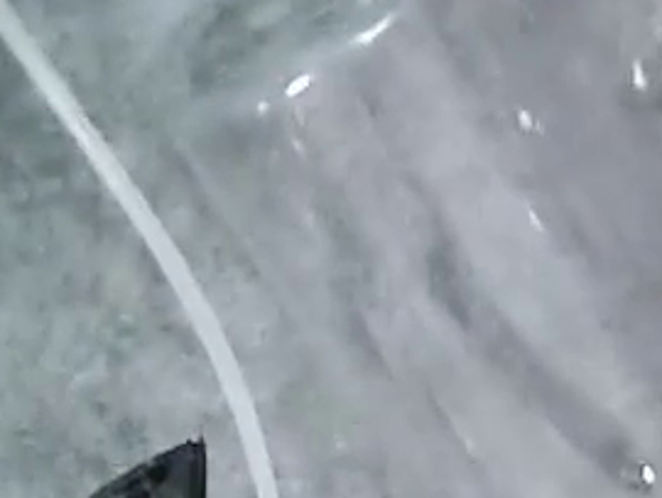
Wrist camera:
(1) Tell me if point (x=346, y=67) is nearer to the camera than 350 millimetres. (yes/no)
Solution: yes
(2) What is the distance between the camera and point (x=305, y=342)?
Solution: Depth: 165 millimetres.
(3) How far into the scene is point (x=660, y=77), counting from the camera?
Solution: About 159 millimetres.
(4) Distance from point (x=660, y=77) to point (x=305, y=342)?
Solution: Roughly 64 millimetres in a straight line.
